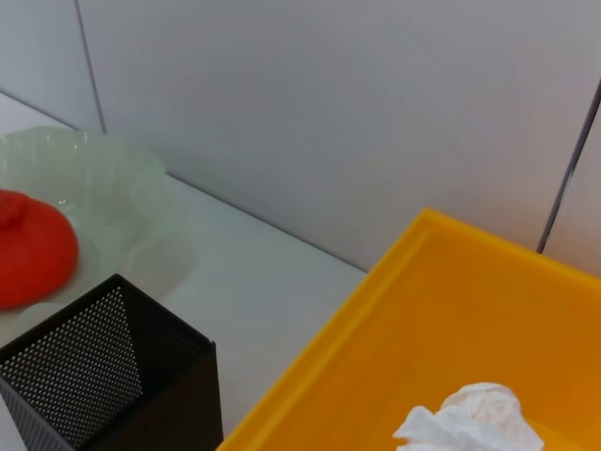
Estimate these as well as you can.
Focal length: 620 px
Input: I wonder if the orange at (19, 252) is further away from the camera than the pen holder at (105, 385). (yes/no)
Output: Yes.
Input: Taking depth into account, what's the distance between the orange at (19, 252) and the trash can at (382, 353)?
Output: ~0.250 m
Input: Guess how far the trash can at (382, 353) is from the lens.
Output: Somewhere near 0.331 m.
Input: depth from camera for pixel (355, 440)
Output: I'd say 0.353 m.
Input: Which one is deeper in the image, pixel (468, 299) or pixel (129, 138)?
Output: Pixel (129, 138) sits farther back.
Input: At what distance from the camera does pixel (34, 181) appear?
Output: Approximately 0.507 m.
Input: camera to pixel (556, 191) distance pls
Output: I'd estimate 0.343 m.
